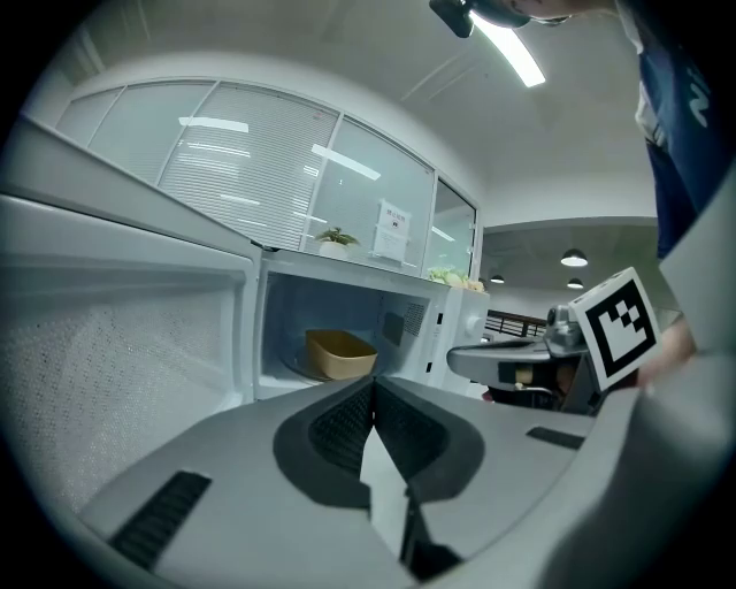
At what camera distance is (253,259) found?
0.587 feet

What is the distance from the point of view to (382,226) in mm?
1350

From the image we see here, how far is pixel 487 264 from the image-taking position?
344.4cm

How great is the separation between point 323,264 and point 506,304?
13.492 feet

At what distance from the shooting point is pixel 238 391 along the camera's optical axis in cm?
17.4

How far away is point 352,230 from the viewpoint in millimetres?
1234

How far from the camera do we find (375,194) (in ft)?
4.229

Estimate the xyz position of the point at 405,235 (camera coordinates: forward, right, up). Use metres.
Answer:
(1.471, 0.317, 0.521)

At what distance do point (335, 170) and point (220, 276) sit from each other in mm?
1330

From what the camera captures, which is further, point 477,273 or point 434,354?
point 477,273

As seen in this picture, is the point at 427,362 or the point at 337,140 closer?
the point at 427,362

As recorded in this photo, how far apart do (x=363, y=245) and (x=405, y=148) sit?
108.5cm

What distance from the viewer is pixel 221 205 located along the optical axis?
0.793 meters

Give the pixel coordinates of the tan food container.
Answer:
(338, 353)

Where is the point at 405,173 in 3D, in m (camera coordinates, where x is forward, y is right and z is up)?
(1.408, 0.334, 1.128)

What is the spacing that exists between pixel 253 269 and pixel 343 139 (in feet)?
4.936

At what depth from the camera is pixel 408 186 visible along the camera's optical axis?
1.442 m

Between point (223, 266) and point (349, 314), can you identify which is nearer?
point (223, 266)
